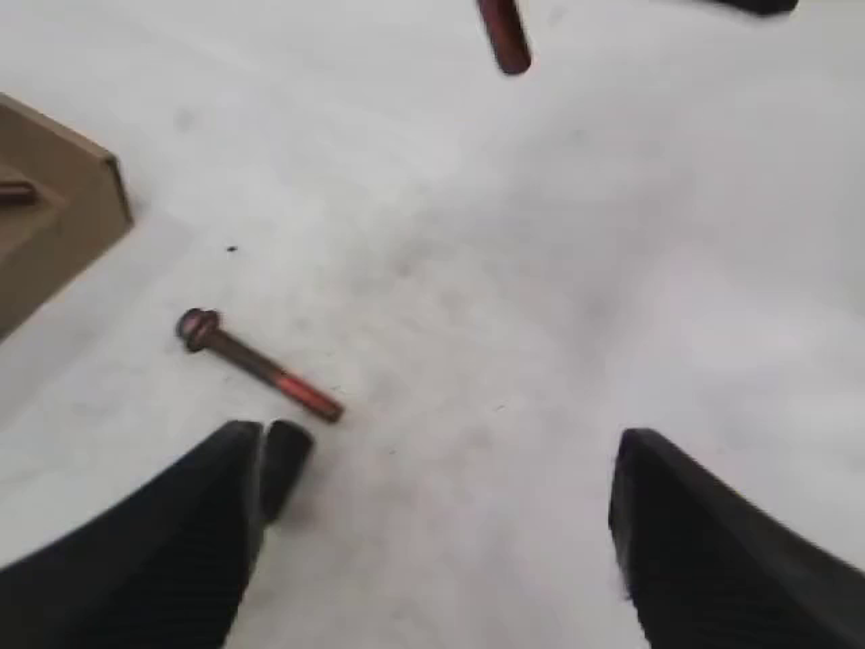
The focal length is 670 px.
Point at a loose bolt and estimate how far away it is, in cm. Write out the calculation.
Position in the image: (258, 367)
Edge pixels: (179, 319), (339, 401)
Apparent size = √((339 - 179)² + (401 - 319)²) = 180 px
Actual size ≈ 7.3 cm
Distance = focal length × actual size / apparent size = 670 × 7.3 / 180 = 27.2 cm
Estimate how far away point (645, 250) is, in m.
0.349
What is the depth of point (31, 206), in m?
0.310
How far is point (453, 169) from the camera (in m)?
0.369
